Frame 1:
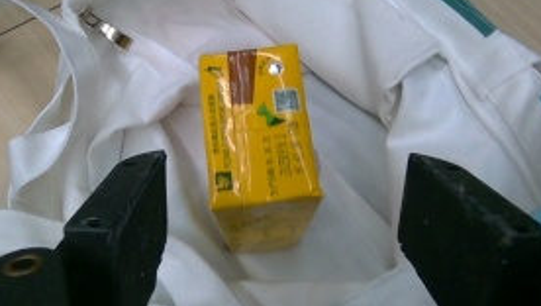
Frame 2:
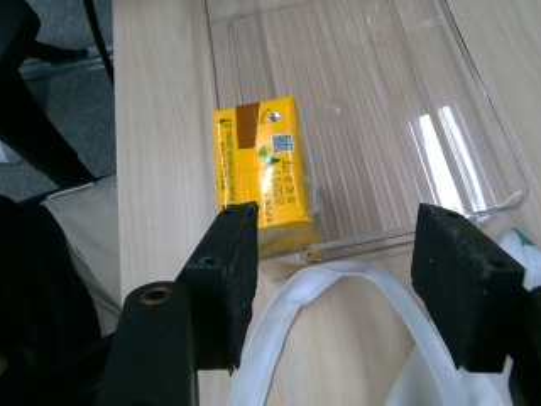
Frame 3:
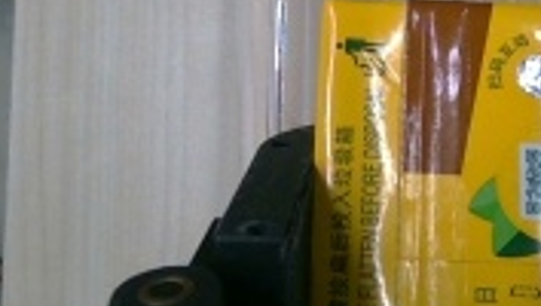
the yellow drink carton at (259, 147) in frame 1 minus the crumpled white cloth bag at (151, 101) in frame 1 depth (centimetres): -8.8
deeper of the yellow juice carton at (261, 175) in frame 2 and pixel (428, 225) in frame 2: yellow juice carton at (261, 175) in frame 2
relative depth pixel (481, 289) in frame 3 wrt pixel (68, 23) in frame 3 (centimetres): -17.1
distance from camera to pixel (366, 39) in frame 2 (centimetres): 31.8
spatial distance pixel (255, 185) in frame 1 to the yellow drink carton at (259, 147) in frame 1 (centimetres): 1.4
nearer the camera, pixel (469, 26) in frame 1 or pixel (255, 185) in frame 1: pixel (255, 185) in frame 1
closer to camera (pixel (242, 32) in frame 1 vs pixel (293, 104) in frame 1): pixel (293, 104) in frame 1
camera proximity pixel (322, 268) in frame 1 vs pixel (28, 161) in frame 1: pixel (28, 161) in frame 1
